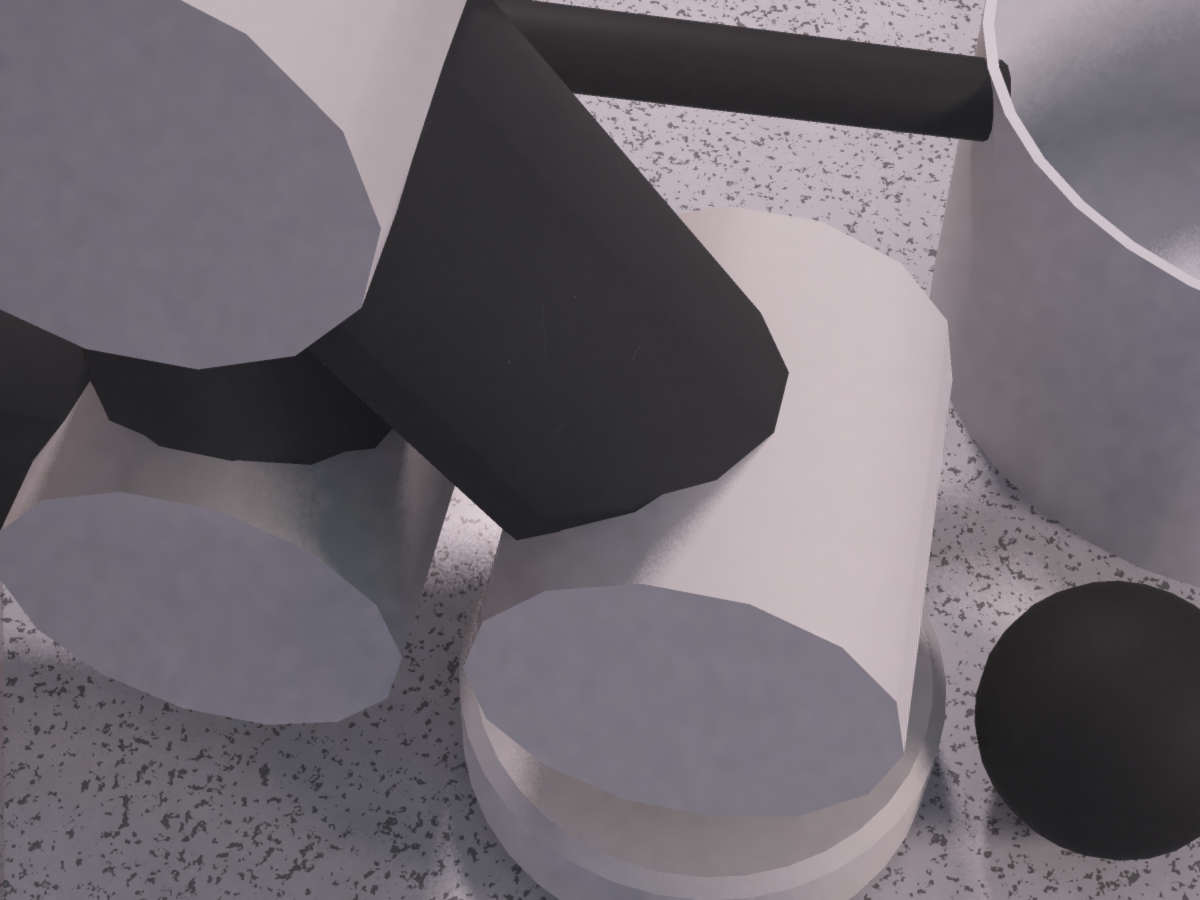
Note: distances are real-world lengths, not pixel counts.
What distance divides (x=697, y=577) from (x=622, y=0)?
36.8 cm

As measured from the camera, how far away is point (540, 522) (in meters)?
0.403

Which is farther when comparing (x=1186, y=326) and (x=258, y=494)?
(x=1186, y=326)

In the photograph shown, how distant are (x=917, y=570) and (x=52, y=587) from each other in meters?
0.195

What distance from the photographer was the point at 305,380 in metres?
0.402

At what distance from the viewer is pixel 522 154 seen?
358 mm

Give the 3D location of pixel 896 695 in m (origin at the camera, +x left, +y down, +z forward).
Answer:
(-0.060, 0.050, 0.401)

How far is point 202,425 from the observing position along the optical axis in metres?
0.410

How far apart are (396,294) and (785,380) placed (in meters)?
0.096

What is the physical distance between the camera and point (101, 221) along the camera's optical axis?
33.0 centimetres

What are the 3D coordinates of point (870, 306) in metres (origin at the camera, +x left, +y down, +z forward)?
(-0.060, -0.032, 0.437)

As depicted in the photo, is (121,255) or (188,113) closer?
(188,113)

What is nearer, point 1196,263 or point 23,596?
point 23,596

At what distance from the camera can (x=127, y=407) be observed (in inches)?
16.46

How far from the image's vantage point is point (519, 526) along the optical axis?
40.9 centimetres

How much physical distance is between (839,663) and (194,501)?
13.7 centimetres

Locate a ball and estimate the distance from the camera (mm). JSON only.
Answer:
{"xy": [1098, 720], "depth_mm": 465}

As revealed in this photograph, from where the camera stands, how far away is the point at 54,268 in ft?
1.126
